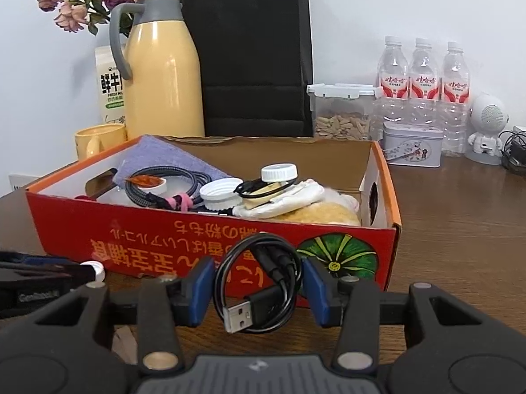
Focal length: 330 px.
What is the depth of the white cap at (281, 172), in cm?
27.5
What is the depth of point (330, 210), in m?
0.234
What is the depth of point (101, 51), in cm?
59.9
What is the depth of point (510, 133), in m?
0.522
